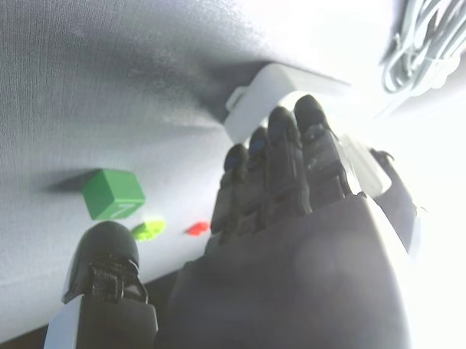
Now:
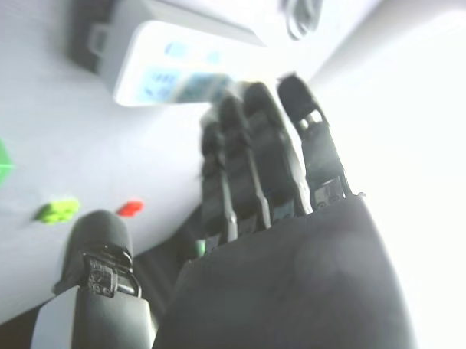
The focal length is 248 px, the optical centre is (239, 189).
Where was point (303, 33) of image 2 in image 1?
[398, 87]
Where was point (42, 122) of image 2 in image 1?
[168, 162]
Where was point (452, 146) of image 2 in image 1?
out of view
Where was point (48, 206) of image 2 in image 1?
[142, 226]
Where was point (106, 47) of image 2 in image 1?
[238, 103]
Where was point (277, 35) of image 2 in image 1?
[369, 86]
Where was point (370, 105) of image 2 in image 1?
[443, 148]
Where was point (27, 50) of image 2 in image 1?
[183, 109]
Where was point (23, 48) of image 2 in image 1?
[181, 108]
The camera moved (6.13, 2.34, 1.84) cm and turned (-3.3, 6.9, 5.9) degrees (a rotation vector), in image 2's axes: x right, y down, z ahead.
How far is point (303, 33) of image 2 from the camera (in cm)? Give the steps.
Match in image 1: (398, 87)
Lens distortion: small
Corrected for the turn = (398, 87) rotated by (3.3, -6.9, -5.9) degrees = (351, 63)
Disparity in x = 351 - 303 = 48 px
Pixels from centre = 351 - 239 = 112 px
Depth = (focal length * move right - pixels from centre * move ahead) / disparity = (248 * 6.13 - 112 * 1.84) / 48 = (1520.24 - 206.08) / 48 = 1314.16 / 48 = 27.4 cm
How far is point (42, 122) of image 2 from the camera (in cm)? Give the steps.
Match in image 1: (168, 162)
Lens distortion: small
Corrected for the turn = (168, 162) rotated by (3.3, -6.9, -5.9) degrees = (130, 155)
Disparity in x = 130 - 42 = 88 px
Pixels from centre = 130 - 239 = -109 px
Depth = (focal length * move right - pixels from centre * move ahead) / disparity = (248 * 6.13 - (-109) * 1.84) / 88 = (1520.24 - (-200.56)) / 88 = 1720.8 / 88 = 19.6 cm
